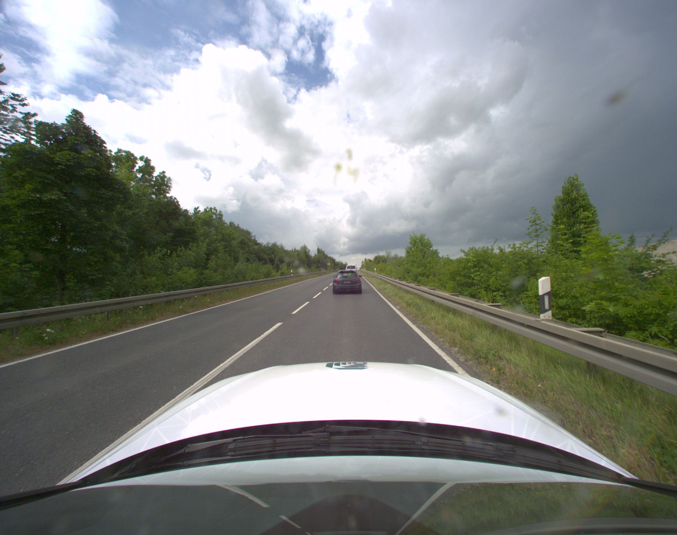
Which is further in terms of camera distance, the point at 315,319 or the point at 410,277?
the point at 410,277

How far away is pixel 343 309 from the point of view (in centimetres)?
930

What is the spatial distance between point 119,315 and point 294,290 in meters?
10.9

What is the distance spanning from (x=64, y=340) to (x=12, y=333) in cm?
97

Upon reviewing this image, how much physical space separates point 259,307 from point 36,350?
19.1 feet

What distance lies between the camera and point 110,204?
28.6ft

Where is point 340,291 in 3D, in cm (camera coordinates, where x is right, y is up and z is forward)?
(-17, -141, 1436)

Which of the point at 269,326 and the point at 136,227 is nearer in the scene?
the point at 269,326

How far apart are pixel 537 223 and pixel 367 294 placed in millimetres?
8902

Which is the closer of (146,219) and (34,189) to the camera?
(34,189)

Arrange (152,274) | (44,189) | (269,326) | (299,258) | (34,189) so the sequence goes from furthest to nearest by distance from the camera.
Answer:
(299,258) → (152,274) → (34,189) → (44,189) → (269,326)

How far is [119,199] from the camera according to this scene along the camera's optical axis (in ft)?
29.3

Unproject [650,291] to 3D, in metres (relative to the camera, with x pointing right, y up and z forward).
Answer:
(4.99, -0.41, 4.11)

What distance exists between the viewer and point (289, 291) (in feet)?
56.3

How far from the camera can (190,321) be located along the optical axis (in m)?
7.56

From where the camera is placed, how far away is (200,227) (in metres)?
30.6

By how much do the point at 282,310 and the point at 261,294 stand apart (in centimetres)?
668

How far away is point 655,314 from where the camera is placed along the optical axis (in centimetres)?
376

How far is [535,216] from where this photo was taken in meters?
7.40

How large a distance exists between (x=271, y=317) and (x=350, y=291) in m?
7.43

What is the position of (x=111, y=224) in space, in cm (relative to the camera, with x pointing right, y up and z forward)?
(-811, 143, 887)

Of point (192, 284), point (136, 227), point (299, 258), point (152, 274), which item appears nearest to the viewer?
point (152, 274)

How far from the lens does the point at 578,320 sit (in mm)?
5407
